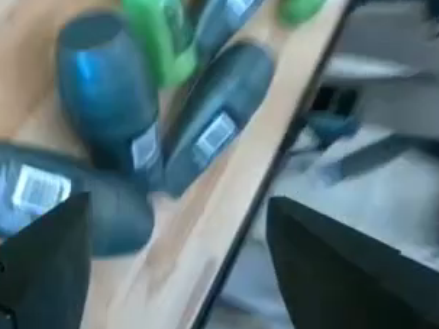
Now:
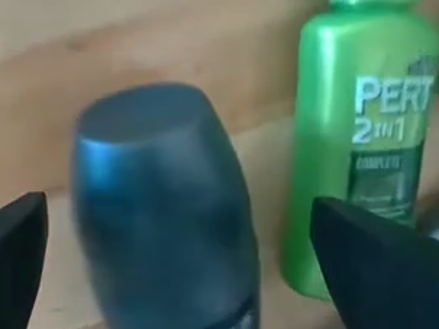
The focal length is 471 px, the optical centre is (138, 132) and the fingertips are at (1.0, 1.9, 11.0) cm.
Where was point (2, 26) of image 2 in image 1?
out of view
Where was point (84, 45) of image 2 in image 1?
[12, 15]
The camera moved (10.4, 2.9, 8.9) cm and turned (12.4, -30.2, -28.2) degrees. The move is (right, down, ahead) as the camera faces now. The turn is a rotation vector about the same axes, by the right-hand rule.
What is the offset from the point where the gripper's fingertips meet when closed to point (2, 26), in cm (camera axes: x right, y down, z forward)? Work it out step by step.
Match in image 1: out of view, so can't triangulate
Depth by eye ≈ 15.1 cm
Right of the camera = (x - centre x) × depth / focal length = (2 - 138) × 15.1 / 471 = -4.4 cm
Down from the camera = (y - centre y) × depth / focal length = (26 - 132) × 15.1 / 471 = -3.4 cm
From the fingertips = (right, down, depth) - fingertips = (-4.4, -3.4, 15.1) - (1.0, 1.9, 11.0) = (-5.4, -5.3, 4.1) cm
Between the fingers? no
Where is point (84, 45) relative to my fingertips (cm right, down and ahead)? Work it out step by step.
Match in image 1: (12, 15)
Lens distortion: small
With the camera's turn undone = (12, 15) rotated by (-12.4, 30.2, 28.2) degrees = (303, 132)
Parallax in x = 303 - 84 = 219 px
Pixels from centre = 303 - 138 = 165 px
Depth = (focal length × move right - pixels from centre × move ahead) / parallax = (471 × 10.4 - 165 × 8.9) / 219 = (4898.4 - 1468.5) / 219 = 3429.9 / 219 = 15.7 cm
Right of the camera = (x - centre x) × depth / focal length = (84 - 138) × 15.7 / 471 = -1.8 cm
Down from the camera = (y - centre y) × depth / focal length = (45 - 132) × 15.7 / 471 = -2.9 cm
From the fingertips = (right, down, depth) - fingertips = (-1.8, -2.9, 15.7) - (1.0, 1.9, 11.0) = (-2.8, -4.8, 4.7) cm
Between the fingers? no
